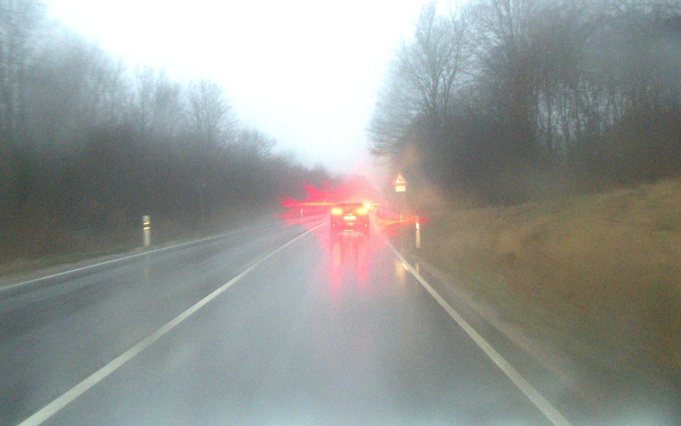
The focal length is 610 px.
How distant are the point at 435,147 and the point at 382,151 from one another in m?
3.06

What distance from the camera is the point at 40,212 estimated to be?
79.3ft

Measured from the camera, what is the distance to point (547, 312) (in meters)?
8.64

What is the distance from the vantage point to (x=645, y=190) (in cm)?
1413

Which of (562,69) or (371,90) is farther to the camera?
(371,90)

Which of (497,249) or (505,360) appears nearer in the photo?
(505,360)

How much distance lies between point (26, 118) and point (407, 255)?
2067cm

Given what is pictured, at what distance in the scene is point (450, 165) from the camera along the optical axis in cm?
3499

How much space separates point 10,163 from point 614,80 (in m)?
26.3

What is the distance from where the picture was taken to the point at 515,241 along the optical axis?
631 inches

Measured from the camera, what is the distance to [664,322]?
22.9ft

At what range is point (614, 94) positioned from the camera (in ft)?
92.4

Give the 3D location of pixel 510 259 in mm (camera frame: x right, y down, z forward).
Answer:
(4059, 1059, 14625)

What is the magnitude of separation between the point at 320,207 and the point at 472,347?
63.6 feet

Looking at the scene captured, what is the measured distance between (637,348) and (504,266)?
571 cm

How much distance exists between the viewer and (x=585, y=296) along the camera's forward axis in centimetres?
950

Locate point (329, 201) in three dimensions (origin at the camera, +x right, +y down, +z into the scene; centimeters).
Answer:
(-48, -46, 2608)

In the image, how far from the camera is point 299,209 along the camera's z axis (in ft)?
234

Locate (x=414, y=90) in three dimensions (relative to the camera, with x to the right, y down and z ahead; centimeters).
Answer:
(420, -662, 3480)

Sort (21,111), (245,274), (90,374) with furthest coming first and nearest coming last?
(21,111)
(245,274)
(90,374)

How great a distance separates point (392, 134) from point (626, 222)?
23340mm

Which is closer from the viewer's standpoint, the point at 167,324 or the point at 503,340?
the point at 503,340

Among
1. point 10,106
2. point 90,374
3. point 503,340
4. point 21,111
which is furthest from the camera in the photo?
point 10,106
